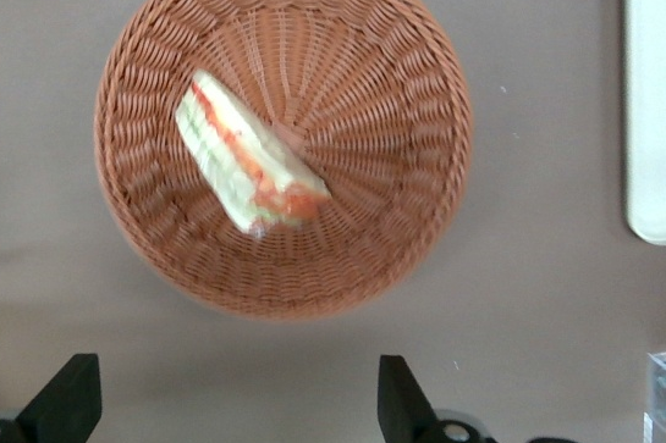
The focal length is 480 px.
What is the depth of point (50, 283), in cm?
46.2
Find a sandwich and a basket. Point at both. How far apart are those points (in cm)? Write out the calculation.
Sandwich: at (245, 155), depth ~ 32.4 cm
Basket: at (397, 94), depth ~ 39.8 cm
Difference across the image ~ 13.7 cm
Depth difference = 39.8 - 32.4 = 7.4 cm
Distance = sqrt(difference across the image**2 + depth difference**2) = sqrt(13.7**2 + 7.4**2) = 15.6 cm
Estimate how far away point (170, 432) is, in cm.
51.0
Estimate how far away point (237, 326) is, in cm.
47.4
